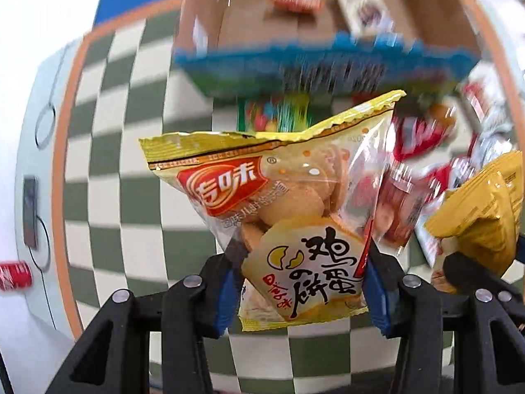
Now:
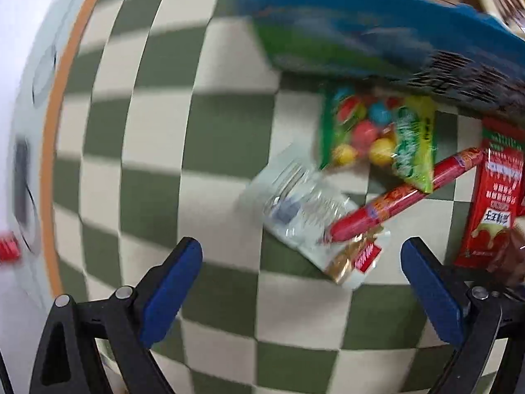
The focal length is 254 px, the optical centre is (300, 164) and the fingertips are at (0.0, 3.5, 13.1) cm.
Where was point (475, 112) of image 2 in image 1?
[344, 94]
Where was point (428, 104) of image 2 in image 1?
[303, 98]
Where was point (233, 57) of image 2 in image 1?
[185, 95]
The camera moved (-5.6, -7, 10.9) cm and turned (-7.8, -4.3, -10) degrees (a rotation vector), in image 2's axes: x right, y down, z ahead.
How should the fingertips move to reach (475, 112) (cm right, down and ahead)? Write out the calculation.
Same point in image 1: (344, 94)
Lens distortion: too large to triangulate
Depth ≈ 18.4 cm
Right of the camera ≈ 15.6 cm
Down from the camera ≈ -4.6 cm
Offset = (right, down, depth) - fingertips = (15.6, -4.6, 18.4) - (0.0, 3.5, 13.1) = (15.6, -8.1, 5.3) cm
Between the fingers? no
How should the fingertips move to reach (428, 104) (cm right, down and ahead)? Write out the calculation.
Same point in image 1: (303, 98)
Lens distortion: too large to triangulate
Depth ≈ 18.1 cm
Right of the camera ≈ 10.3 cm
Down from the camera ≈ -4.8 cm
Offset = (right, down, depth) - fingertips = (10.3, -4.8, 18.1) - (0.0, 3.5, 13.1) = (10.3, -8.3, 5.0) cm
Between the fingers? no
